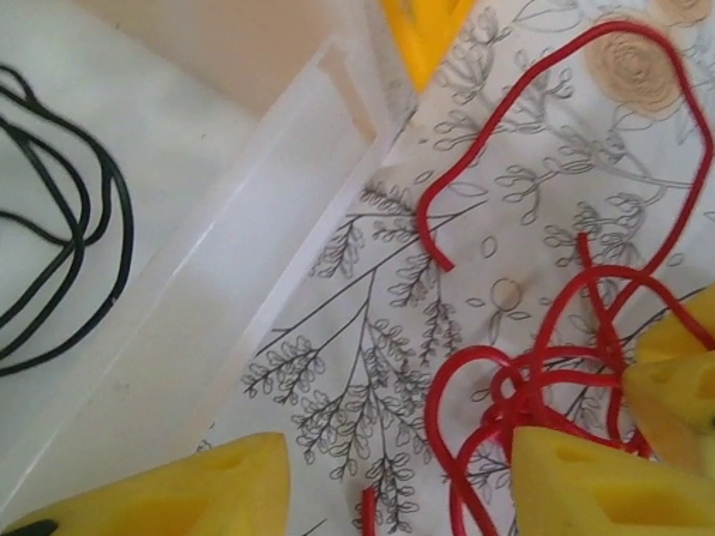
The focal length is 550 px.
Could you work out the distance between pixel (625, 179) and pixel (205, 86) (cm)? Close to 12.5 centimeters.
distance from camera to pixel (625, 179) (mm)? 165 millimeters or so.
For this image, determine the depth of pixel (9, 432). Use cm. It's about 11.6 centimeters away.
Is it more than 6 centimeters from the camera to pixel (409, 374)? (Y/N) Y
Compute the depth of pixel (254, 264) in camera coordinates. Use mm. 106 millimeters.
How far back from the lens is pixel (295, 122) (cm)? Pixel (295, 122) sits about 10.5 centimeters away.
